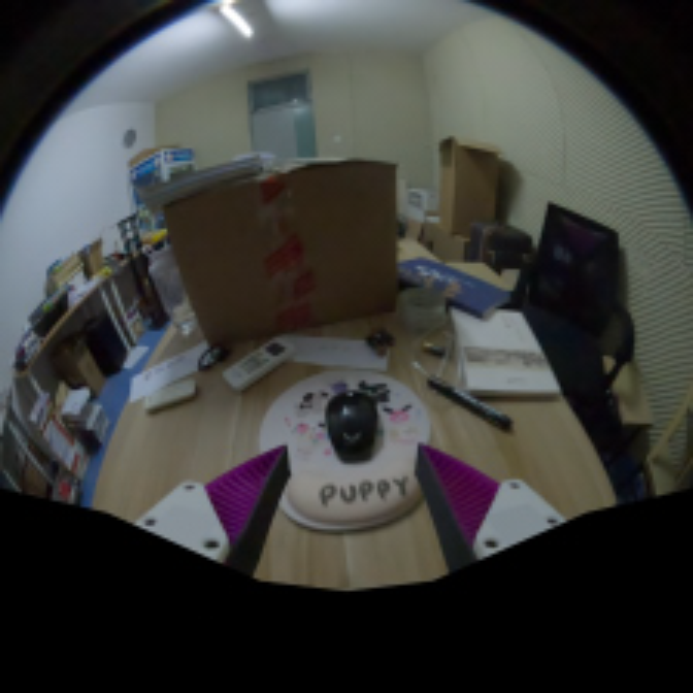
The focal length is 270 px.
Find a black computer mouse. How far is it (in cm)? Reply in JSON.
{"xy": [351, 416], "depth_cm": 32.5}
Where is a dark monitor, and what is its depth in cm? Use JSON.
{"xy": [567, 289], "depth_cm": 97.2}
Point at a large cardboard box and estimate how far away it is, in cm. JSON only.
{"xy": [314, 242], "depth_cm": 45.1}
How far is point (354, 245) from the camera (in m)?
0.474
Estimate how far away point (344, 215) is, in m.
0.435
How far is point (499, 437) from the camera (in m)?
0.313
